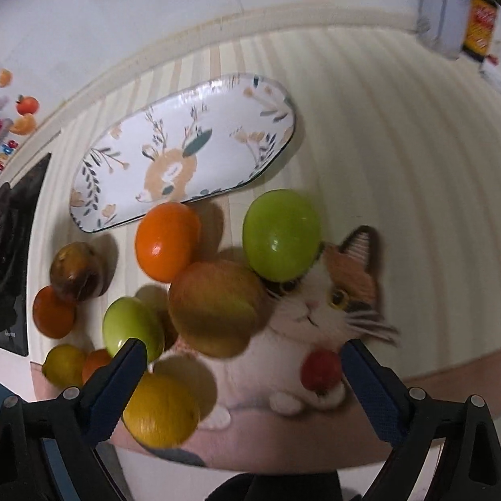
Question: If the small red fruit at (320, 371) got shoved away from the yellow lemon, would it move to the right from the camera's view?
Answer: Yes.

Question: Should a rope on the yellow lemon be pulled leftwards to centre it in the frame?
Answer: No.

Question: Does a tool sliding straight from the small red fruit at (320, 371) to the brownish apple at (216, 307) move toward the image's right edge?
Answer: No.

